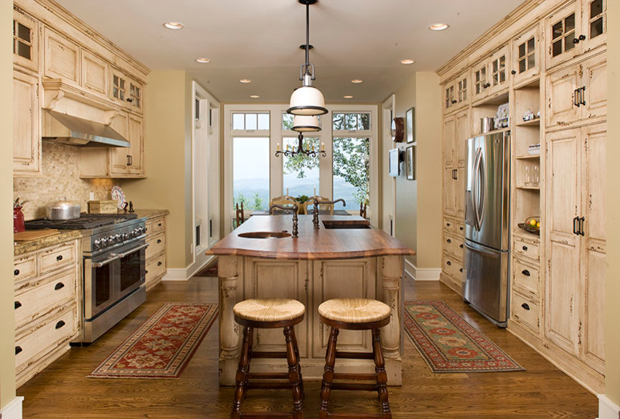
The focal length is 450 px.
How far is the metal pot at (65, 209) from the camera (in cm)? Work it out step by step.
Edges: (45, 209), (81, 209)
True size: about 30.0 cm
Size in the image = 81 - 45 = 36 px
Distance from the camera = focal length * true size / size in the image = 450 * 30.0 / 36 = 375.0 cm
